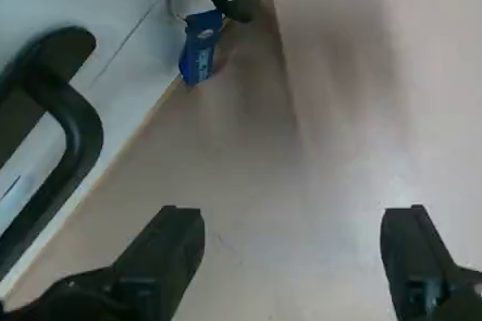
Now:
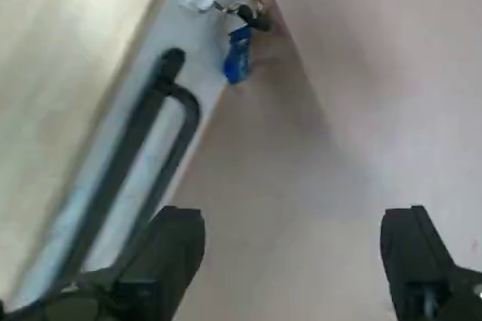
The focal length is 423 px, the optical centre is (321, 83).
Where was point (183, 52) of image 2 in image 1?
[93, 38]
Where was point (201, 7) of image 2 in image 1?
out of view
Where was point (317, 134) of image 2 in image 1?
[289, 168]
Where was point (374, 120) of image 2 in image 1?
[369, 164]
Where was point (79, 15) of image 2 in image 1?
out of view
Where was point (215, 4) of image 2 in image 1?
out of view
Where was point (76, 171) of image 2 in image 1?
out of view
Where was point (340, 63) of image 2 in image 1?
[337, 80]
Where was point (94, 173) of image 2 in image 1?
out of view
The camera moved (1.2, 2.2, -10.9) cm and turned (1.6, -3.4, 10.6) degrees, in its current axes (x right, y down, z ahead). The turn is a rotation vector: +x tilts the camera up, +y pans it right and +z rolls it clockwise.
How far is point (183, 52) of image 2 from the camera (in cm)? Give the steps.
Same point in image 1: (93, 38)
Lens distortion: small
Without the rotation = (93, 38) rotated by (-1.6, 3.4, -10.6) degrees = (121, 90)
Shift in x = 121 − 183 = -62 px
Pixels from centre = 121 − 321 = -200 px
Depth = (focal length × move right − pixels from centre × move ahead) / shift = (423 × 1.2 − (-200) × (-10.9)) / (-62) = (507.6 − 2180) / (-62) = -1672.4 / (-62) = 27.0 cm
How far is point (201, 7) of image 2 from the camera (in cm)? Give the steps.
Same point in image 1: out of view, so can't triangulate
Depth by eye ≈ 25.7 cm
